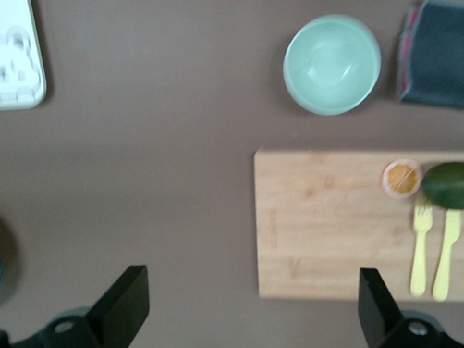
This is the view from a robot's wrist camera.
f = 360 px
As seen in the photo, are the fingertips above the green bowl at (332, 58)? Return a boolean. False.
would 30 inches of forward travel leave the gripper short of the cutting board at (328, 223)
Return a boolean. false
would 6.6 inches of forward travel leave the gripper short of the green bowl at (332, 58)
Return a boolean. true
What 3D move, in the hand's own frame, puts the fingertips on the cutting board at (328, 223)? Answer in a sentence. The TCP reaches the cutting board at (328, 223) after a tool-frame translation of 8.7 centimetres right, 10.1 centimetres down and 36.8 centimetres forward.
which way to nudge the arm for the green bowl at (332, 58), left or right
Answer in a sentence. Compared with the jaws, the green bowl at (332, 58) is off to the right.
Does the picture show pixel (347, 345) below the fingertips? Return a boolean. True.
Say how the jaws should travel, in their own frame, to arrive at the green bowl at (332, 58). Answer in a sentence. In gripper coordinates, the offset from the fingertips to the green bowl at (332, 58) is 8.5 centimetres right, 14.0 centimetres up and 34.5 centimetres forward.
